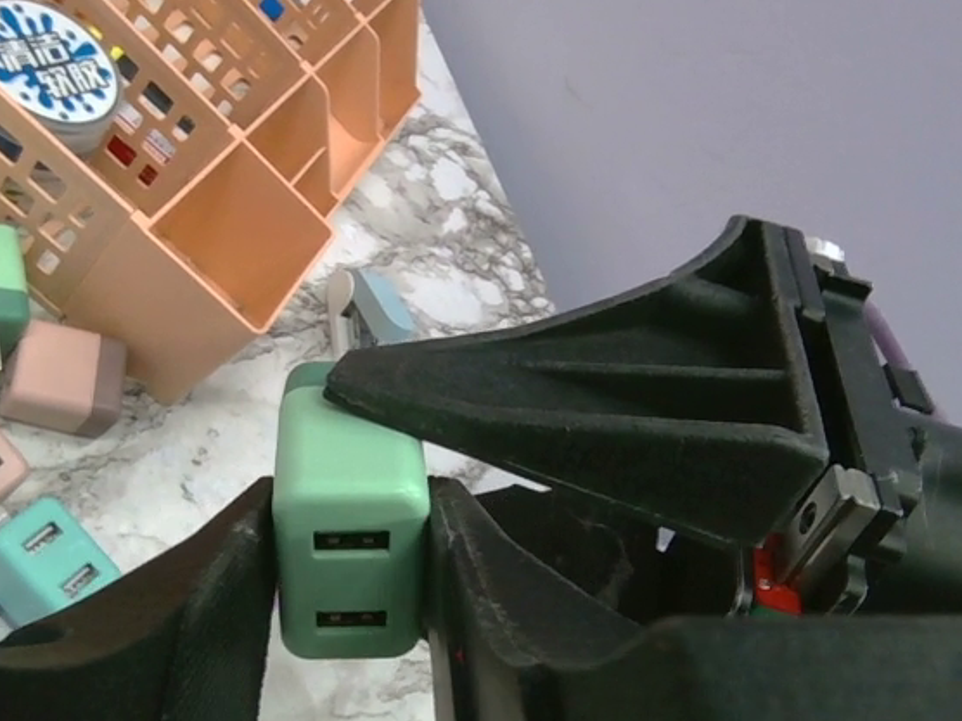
**Question:** To bring the camera into contact with one of the light green USB charger plug or the teal charger, which needs less travel?
**Answer:** the light green USB charger plug

**Question:** Numbering the items starting from the image's left edge, which gets number 1, the light green USB charger plug or the teal charger?
**Answer:** the teal charger

**Question:** If something struck the teal charger on its right as seen in the photo, would the teal charger move toward the edge or the middle of the frame?
**Answer:** the edge

**Question:** To make 'the teal charger is ___ the camera than the light green USB charger plug' false, which would you put in the blank, closer to or farther from?
**Answer:** closer to

